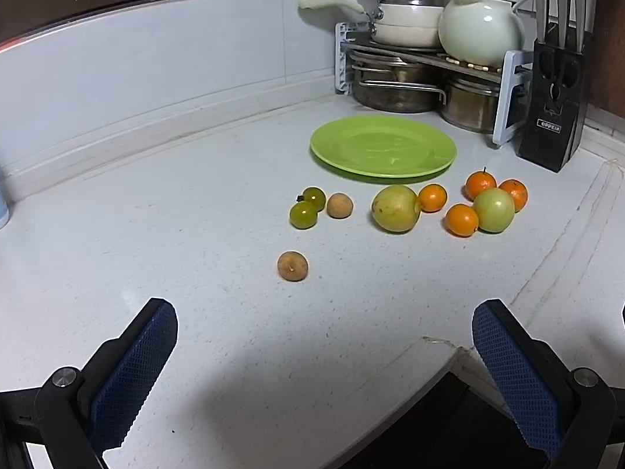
- Is it a mistake to try to cover the large yellow-green fruit near (394, 207) with a cloth cut exactly to the outline of the white jar?
- no
- If detections are sorted by top-left-origin y in descending order, which comes first, the large yellow-green fruit near (394, 207) or the black knife block near (560, 83)?
- the large yellow-green fruit
- If someone claimed the white jar is smaller than the large yellow-green fruit near (394, 207), would they be in error?
- yes
- After trading the spots of the black knife block near (560, 83) and the large yellow-green fruit near (394, 207), which way would the black knife block near (560, 83) have moved in the picture, right or left?
- left
